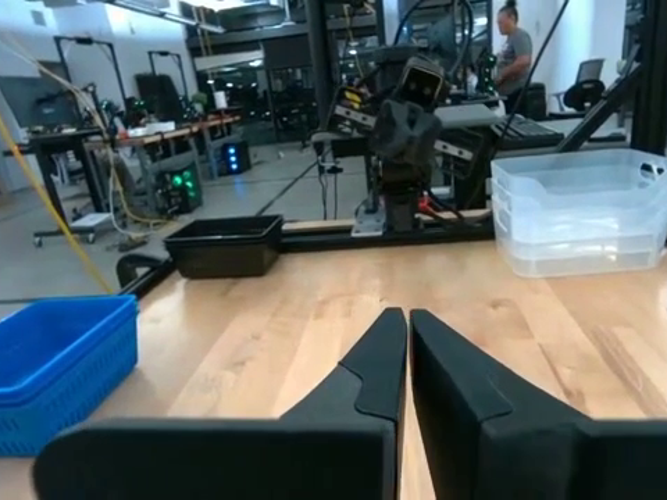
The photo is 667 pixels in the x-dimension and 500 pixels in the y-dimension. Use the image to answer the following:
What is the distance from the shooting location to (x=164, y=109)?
4.349 metres

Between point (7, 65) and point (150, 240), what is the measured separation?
276.7 centimetres

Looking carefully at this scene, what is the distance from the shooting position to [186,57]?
500.9 cm

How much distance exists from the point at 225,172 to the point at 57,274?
6.781 feet

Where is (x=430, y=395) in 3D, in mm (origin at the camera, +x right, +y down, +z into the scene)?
(17, 25, 77)

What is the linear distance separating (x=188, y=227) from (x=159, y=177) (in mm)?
3729

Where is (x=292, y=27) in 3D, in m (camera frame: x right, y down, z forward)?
(-0.405, -2.250, 4.580)

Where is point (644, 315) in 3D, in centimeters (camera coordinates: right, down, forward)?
(31.3, 6.7, 43.1)

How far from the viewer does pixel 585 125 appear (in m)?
0.618

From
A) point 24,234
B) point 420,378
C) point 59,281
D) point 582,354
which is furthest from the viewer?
point 24,234

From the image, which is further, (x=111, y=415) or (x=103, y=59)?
(x=103, y=59)

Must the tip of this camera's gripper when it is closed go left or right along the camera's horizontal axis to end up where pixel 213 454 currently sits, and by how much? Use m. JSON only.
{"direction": "left", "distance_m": 0.026}

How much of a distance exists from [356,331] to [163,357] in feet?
0.672

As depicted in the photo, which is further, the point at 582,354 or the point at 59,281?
the point at 59,281

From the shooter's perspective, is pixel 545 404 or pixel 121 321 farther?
pixel 121 321

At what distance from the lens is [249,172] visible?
514.0cm

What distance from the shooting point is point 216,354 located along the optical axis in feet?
1.551

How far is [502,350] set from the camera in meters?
0.408

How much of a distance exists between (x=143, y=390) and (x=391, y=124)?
0.373 meters

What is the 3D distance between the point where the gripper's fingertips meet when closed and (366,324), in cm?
38.9

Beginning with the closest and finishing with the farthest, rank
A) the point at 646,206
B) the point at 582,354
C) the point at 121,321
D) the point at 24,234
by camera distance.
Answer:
the point at 582,354 < the point at 121,321 < the point at 646,206 < the point at 24,234

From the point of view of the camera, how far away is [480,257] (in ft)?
2.067

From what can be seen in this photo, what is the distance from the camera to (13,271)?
341.7cm

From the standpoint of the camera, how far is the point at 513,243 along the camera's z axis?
54.2 centimetres

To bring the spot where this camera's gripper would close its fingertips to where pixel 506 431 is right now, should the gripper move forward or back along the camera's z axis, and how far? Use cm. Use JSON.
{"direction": "back", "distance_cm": 5.9}

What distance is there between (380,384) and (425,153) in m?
0.477

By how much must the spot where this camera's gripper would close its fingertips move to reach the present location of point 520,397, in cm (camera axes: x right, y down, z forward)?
(0.9, 0.0, -4.7)
